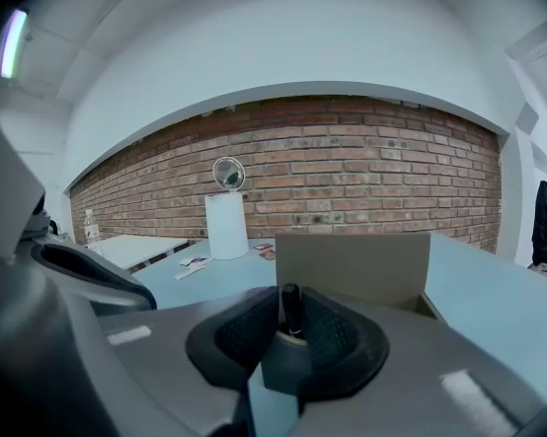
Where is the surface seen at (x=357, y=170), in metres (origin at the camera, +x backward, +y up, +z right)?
(-0.578, 0.215, 0.369)

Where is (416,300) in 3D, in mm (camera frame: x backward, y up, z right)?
(-99, -84, 140)

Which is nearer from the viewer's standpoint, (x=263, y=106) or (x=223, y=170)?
(x=223, y=170)

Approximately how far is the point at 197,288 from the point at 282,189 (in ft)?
1.645

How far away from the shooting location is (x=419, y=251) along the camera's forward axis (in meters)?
0.101

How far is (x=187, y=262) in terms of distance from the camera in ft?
1.468

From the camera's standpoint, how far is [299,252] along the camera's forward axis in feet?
0.474

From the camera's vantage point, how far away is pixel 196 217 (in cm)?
77.2

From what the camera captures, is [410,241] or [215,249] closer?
[410,241]

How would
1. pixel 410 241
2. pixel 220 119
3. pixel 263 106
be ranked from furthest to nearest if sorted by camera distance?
pixel 220 119 → pixel 263 106 → pixel 410 241

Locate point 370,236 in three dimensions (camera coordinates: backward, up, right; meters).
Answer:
(-0.119, -0.017, 0.088)

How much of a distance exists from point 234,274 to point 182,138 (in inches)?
31.77

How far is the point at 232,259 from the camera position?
0.478 metres

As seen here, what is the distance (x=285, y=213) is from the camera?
0.673 meters

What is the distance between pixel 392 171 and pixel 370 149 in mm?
144

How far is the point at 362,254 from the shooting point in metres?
0.122

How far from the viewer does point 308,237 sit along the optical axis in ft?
0.461

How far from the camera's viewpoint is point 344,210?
0.617 meters

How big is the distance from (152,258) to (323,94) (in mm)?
1072

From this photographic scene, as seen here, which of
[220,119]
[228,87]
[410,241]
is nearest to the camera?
[410,241]

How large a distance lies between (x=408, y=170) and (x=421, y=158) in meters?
0.109

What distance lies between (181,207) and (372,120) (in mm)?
1084

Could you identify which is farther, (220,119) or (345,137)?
(220,119)
